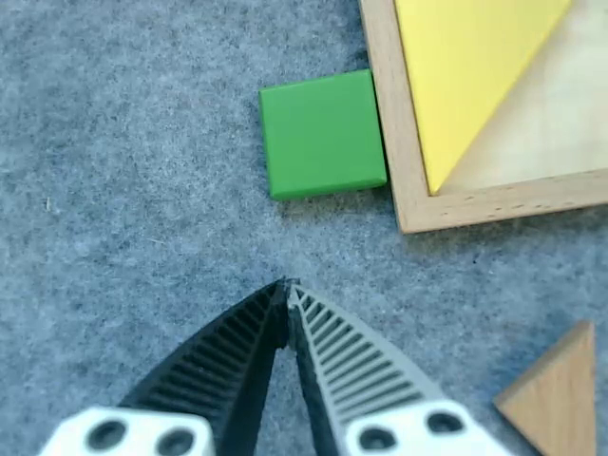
The green square measures 3.4 cm across.
Relative to the camera, the green square sits at a depth of 12.3 cm.
